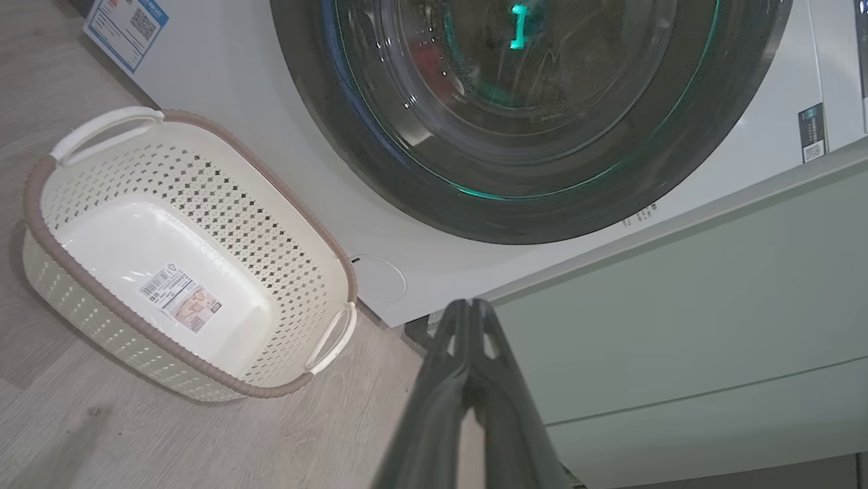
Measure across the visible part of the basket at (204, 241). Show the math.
Actual size ≈ 24.7 cm
Endpoints: (101, 345), (272, 174)
Apparent size = √((272 − 101)² + (345 − 174)²) = 242 px
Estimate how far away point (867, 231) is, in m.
0.471
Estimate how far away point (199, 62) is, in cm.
44.4
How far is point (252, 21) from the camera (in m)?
0.405
